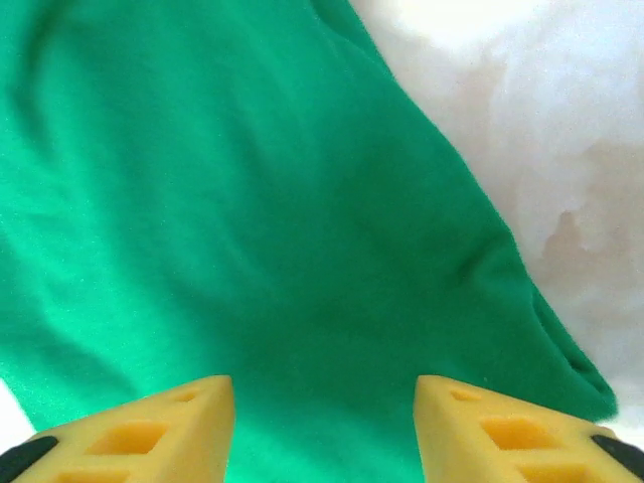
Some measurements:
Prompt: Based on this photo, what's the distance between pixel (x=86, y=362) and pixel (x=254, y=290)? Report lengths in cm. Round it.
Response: 9 cm

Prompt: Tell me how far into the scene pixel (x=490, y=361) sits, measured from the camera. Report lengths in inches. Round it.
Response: 4 in

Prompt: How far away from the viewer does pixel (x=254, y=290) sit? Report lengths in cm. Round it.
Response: 13 cm

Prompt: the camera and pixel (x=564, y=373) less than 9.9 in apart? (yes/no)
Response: yes

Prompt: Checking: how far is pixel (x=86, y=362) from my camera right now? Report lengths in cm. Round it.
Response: 16 cm

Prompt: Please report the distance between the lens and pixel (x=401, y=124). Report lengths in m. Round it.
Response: 0.11 m

